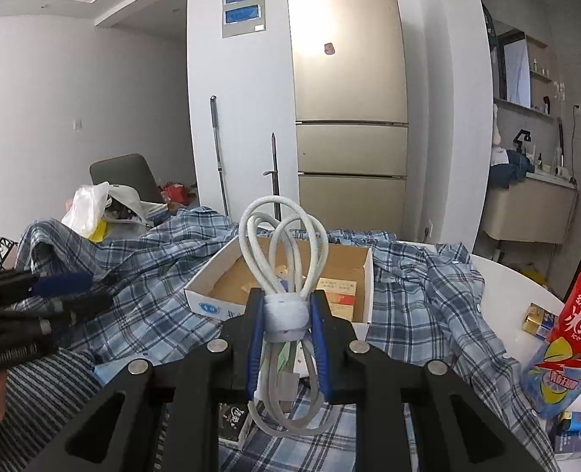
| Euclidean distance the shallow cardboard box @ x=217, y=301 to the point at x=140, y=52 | 3548 millimetres. |
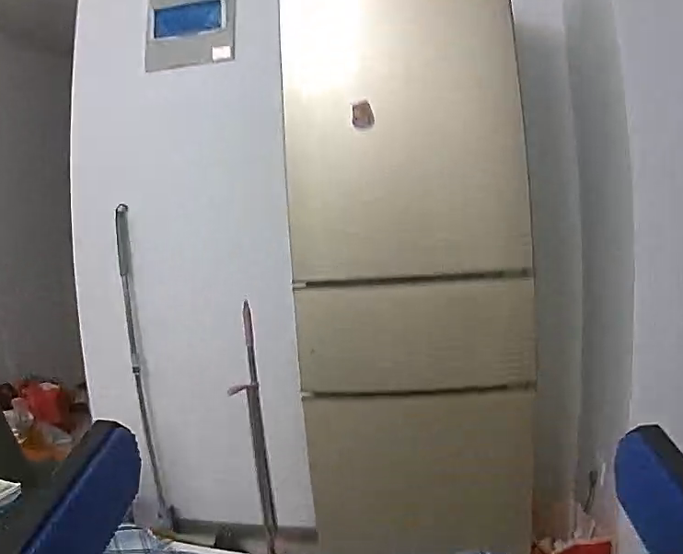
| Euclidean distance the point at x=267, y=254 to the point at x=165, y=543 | 1247 millimetres. |
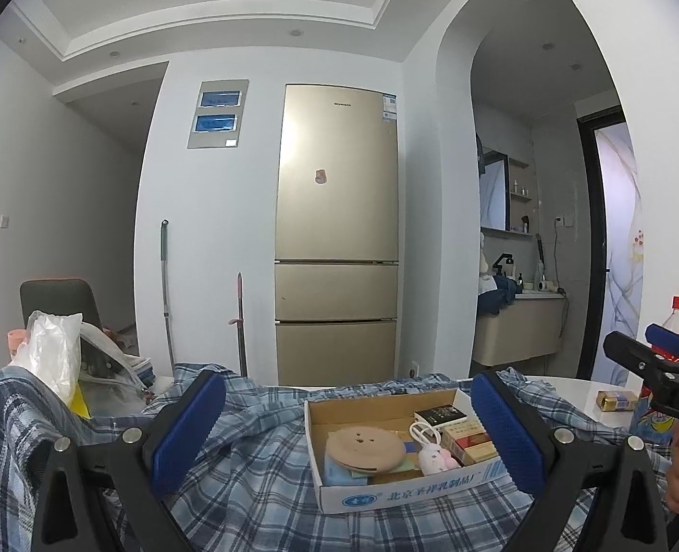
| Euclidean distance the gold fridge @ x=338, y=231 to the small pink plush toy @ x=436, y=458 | 1039 millimetres. |
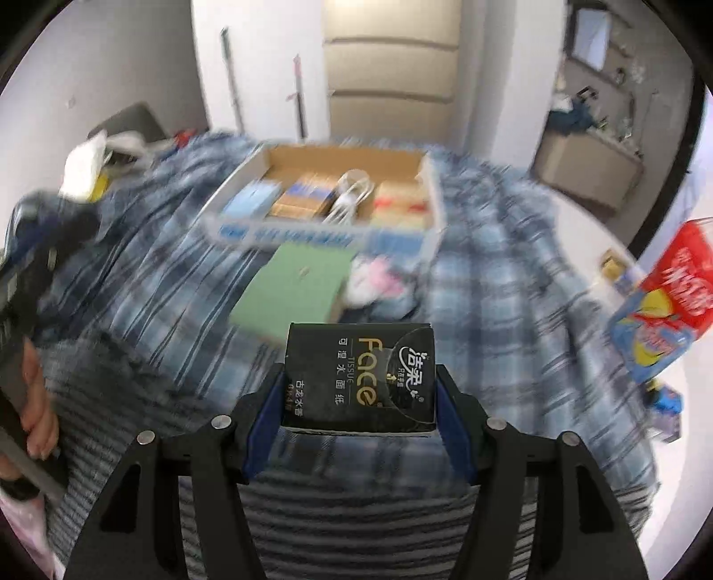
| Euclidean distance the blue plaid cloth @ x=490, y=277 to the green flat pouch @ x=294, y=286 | 185 millimetres. |
